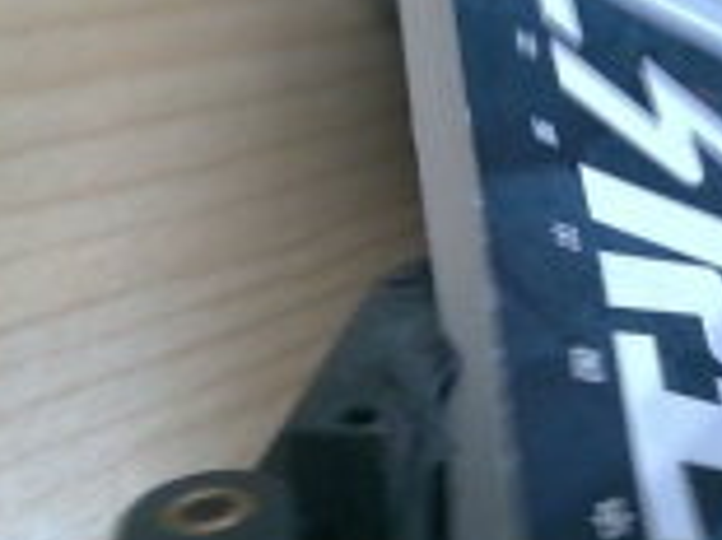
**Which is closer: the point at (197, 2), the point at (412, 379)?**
point at (412, 379)

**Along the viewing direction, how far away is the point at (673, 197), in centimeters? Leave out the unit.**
11.5

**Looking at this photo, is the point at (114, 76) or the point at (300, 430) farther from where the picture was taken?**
point at (114, 76)

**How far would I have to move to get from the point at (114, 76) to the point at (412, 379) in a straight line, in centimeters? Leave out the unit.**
10.5

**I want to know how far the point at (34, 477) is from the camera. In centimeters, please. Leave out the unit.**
13.2

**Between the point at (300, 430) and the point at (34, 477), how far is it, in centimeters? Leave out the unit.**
7.2

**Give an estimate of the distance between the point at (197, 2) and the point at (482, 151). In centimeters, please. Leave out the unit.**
10.4

